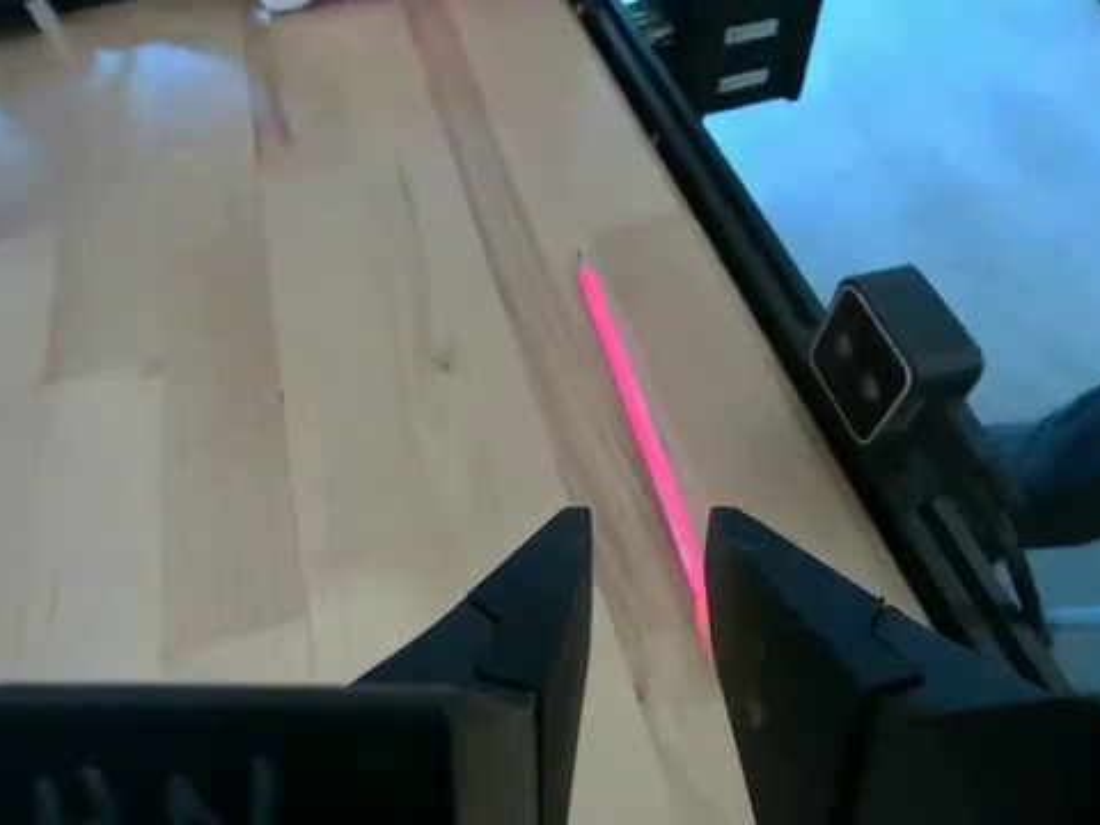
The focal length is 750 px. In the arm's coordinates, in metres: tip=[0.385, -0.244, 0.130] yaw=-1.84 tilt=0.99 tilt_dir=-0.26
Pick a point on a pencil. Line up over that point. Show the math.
Pencil: pixel (640, 431)
Spot straight below the gripper: (630, 760)
Error right in the picture ≈ 0.008 m
Error up in the picture ≈ 0.110 m
Picture right, in the arm's axes = (cos(yaw), sin(yaw)) = (cos(-1.84), sin(-1.84)) = (-0.266, -0.964)
Picture up, in the arm's axes = (-sin(yaw), cos(yaw)) = (0.964, -0.266)
Move = error right * picture right + error up * picture up = 0.008 * (-0.266, -0.964) + 0.110 * (0.964, -0.266) = (0.104, -0.037) m
Goal = tip + move = (0.385, -0.244) + (0.104, -0.037) = (0.489, -0.281) m
Length of the move = sqrt(0.104^2 + (-0.037)^2) = 0.110 m
Lined up before the move (within 0.02 m)? 0.110 >= 0.02, so no
